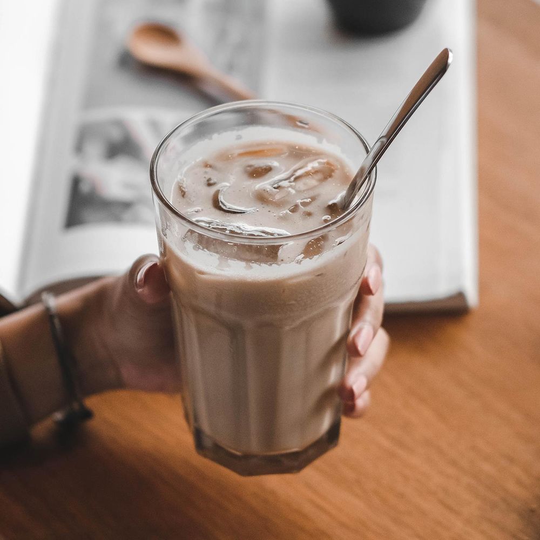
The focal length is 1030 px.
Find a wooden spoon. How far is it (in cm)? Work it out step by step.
Location: (179, 57)
Opposite edges: (132, 31), (254, 96)
Size in pixels = sqrt((254 - 132)^2 + (96 - 31)^2) = 138 px
Physical size: about 8.7 cm
Depth = focal length * physical size / size in pixels = 1030 * 8.7 / 138 = 64.9 cm
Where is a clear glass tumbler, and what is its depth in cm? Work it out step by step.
Location: (261, 300)
Opposite edges: (255, 103), (266, 473)
Size in pixels = sqrt((266 - 255)^2 + (473 - 103)^2) = 370 px
Physical size: about 14.6 cm
Depth = focal length * physical size / size in pixels = 1030 * 14.6 / 370 = 40.6 cm
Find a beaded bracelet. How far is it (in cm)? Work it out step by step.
Location: (66, 369)
Opposite edges: (48, 292), (76, 424)
Size in pixels = sqrt((76 - 48)^2 + (424 - 292)^2) = 135 px
Physical size: about 6.2 cm
Depth = focal length * physical size / size in pixels = 1030 * 6.2 / 135 = 47.3 cm
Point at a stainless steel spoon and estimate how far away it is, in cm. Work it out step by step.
Location: (398, 123)
Opposite edges: (341, 205), (450, 49)
Size in pixels = sqrt((450 - 341)^2 + (205 - 49)^2) = 190 px
Physical size: about 6.7 cm
Depth = focal length * physical size / size in pixels = 1030 * 6.7 / 190 = 36.3 cm
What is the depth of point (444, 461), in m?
0.452
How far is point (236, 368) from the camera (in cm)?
40.9
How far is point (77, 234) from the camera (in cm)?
53.2
